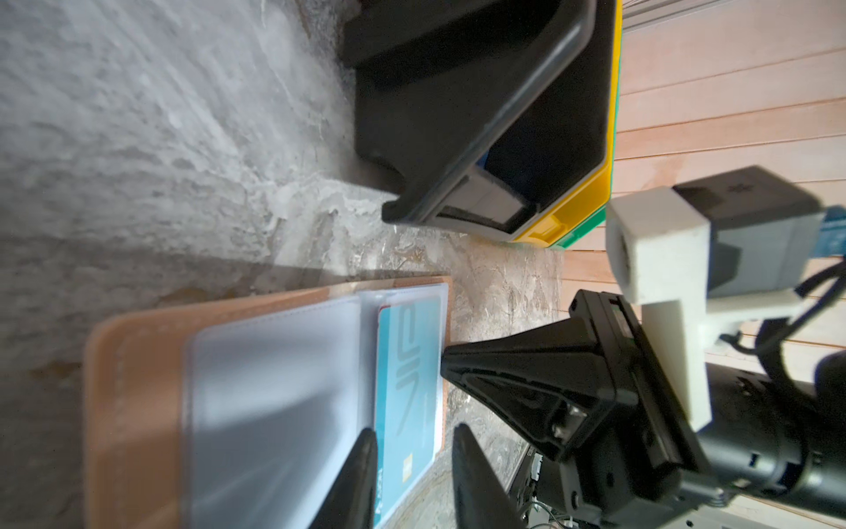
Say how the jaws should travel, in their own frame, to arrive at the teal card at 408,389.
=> 0.1 centimetres to the left, 2.2 centimetres down, 4.2 centimetres forward
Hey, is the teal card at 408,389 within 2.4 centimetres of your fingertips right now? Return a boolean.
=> false
